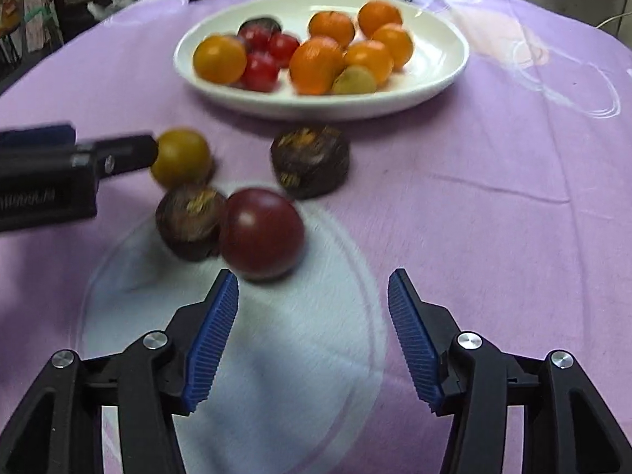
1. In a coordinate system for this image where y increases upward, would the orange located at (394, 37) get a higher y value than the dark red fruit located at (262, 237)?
yes
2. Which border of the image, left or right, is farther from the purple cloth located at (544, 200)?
left
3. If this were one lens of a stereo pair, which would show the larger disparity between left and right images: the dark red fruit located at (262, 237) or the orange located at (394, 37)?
the dark red fruit
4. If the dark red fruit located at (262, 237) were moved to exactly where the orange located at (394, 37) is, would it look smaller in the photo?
yes
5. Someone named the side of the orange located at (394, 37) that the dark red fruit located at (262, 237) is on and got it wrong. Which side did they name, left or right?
right
